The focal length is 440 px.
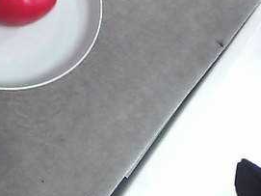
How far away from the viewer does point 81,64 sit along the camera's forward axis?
403mm

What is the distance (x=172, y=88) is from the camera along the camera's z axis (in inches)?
17.10

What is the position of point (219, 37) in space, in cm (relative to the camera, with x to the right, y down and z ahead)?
(9.4, -6.5, 48.0)

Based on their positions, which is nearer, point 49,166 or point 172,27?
point 49,166

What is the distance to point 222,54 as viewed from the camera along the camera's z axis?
47.7 cm

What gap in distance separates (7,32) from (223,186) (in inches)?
9.56

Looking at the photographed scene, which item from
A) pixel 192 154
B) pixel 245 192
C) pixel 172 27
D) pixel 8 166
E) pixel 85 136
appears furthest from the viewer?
pixel 172 27

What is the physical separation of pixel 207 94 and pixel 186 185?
9.5cm

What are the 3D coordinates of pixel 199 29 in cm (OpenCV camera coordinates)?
(7.3, -7.3, 47.4)

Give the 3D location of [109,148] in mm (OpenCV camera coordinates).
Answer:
(-19, 44, 387)

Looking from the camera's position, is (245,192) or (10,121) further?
(10,121)

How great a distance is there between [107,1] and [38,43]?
0.304ft

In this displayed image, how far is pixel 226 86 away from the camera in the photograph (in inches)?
18.25

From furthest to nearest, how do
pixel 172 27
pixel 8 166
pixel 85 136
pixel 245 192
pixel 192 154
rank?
pixel 172 27, pixel 192 154, pixel 85 136, pixel 8 166, pixel 245 192

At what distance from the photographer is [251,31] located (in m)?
0.504

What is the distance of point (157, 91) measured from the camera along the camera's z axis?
1.401ft

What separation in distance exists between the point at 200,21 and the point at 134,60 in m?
0.098

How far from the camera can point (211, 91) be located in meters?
0.454

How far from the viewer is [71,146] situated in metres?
0.374

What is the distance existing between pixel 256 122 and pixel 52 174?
0.219 metres

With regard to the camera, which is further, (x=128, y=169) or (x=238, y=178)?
(x=128, y=169)

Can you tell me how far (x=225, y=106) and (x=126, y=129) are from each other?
0.372 ft

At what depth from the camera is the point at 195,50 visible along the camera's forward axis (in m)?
0.462
